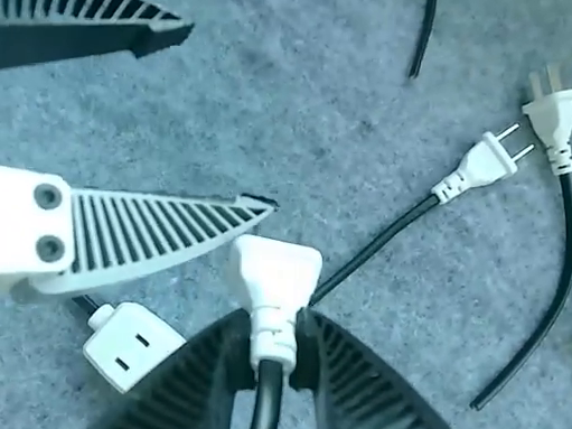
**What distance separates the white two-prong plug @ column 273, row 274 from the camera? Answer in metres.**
0.119 m

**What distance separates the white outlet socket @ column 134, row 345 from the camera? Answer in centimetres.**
20.5 cm

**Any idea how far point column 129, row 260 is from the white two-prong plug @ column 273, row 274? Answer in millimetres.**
33 mm

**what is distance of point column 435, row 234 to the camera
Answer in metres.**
0.235 m

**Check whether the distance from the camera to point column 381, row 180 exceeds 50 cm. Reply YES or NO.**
NO

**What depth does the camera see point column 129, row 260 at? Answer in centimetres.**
11.7 cm

